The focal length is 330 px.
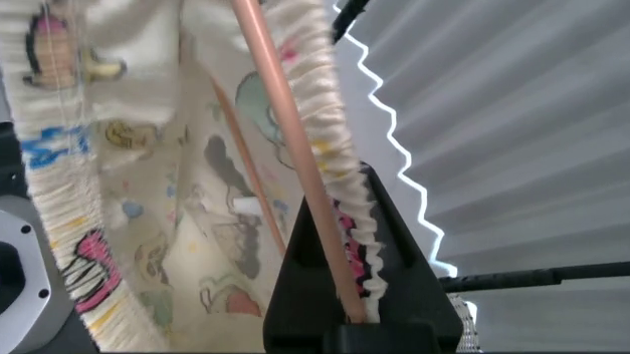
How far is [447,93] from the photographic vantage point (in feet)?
4.254

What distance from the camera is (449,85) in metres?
1.288

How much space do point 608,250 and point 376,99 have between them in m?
1.020

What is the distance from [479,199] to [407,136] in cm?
41.8

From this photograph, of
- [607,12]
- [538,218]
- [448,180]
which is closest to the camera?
[607,12]

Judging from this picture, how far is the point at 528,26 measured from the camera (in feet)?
3.370

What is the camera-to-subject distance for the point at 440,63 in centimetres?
129.6

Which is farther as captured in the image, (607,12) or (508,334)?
(508,334)

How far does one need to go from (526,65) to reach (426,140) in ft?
1.541

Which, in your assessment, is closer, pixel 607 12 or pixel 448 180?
pixel 607 12

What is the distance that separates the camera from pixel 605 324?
995 mm

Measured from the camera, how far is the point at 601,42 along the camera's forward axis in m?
0.893

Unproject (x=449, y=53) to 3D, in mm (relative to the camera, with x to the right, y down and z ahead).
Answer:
(518, -477, 1255)

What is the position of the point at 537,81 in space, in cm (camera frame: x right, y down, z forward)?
(70.6, -30.4, 103.4)

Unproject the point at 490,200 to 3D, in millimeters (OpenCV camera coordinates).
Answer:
(656, 86, 1219)

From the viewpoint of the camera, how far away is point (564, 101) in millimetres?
983

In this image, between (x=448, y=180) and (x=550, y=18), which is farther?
(x=448, y=180)

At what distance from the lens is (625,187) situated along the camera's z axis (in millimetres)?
902

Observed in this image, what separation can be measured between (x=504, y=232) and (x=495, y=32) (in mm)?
708

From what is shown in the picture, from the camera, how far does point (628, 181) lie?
0.895m

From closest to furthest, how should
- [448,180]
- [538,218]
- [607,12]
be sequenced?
[607,12], [538,218], [448,180]

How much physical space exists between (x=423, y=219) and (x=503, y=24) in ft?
2.656

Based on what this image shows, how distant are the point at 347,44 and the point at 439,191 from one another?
0.829m
